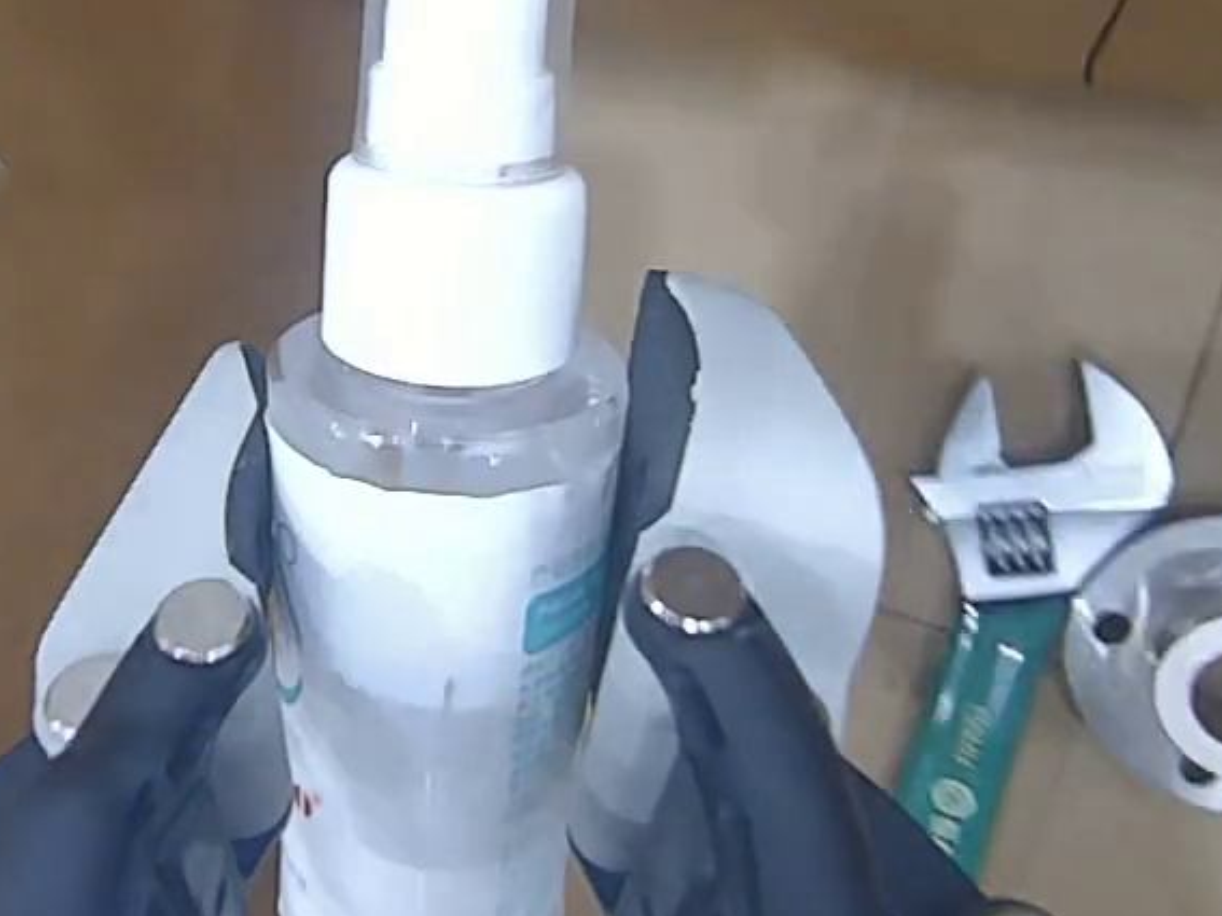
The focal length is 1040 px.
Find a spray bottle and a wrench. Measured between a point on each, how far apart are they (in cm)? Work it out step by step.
Spray bottle: at (442, 421), depth ≈ 10.4 cm
Wrench: at (1026, 531), depth ≈ 19.3 cm
Difference across the image ≈ 11.2 cm
Depth difference = 19.3 - 10.4 = 8.9 cm
Total distance = √(difference across the image² + depth difference²) = √(11.2² + 8.9²) = 14.3 cm
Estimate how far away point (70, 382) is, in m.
0.180
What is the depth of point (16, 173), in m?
0.160
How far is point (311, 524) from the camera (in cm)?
10.9
